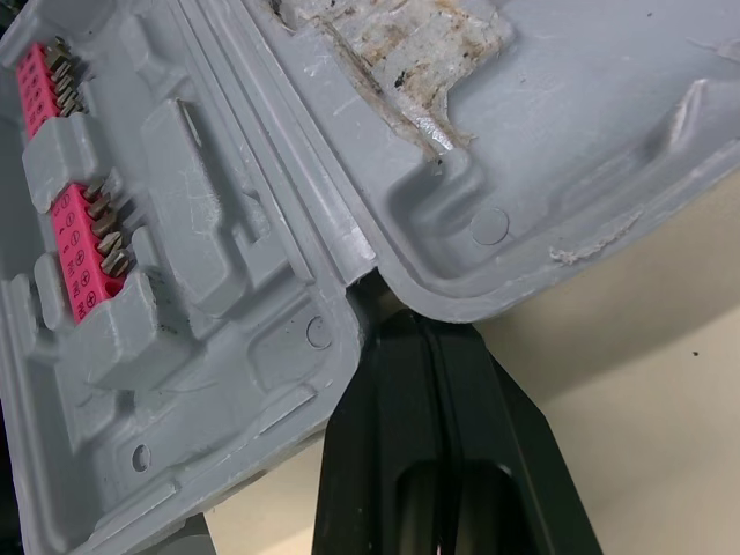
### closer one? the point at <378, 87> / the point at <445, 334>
The point at <445, 334>.

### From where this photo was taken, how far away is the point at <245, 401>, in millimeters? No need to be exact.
Approximately 123 mm.

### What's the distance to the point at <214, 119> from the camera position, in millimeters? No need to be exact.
Approximately 135 mm.

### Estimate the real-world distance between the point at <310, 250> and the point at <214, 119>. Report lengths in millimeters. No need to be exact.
Approximately 69 mm.

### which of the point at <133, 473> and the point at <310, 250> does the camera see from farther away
The point at <133, 473>.

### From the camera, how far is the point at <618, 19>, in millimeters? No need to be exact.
Approximately 95 mm.

